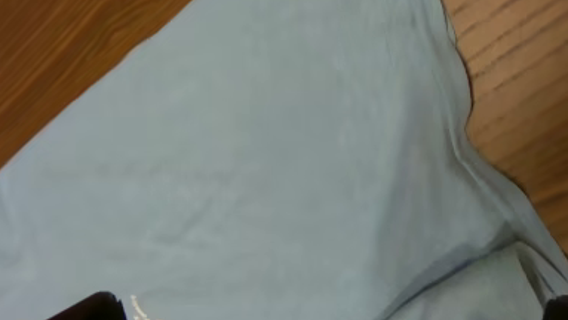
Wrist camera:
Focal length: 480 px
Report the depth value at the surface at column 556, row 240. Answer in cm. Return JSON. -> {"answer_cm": 21.4}
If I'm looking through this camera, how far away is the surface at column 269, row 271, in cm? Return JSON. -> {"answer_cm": 28.8}
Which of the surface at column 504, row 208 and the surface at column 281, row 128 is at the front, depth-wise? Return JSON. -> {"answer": "surface at column 504, row 208"}
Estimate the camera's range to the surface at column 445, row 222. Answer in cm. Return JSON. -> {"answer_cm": 23.6}
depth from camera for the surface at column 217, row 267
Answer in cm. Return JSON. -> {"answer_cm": 30.4}
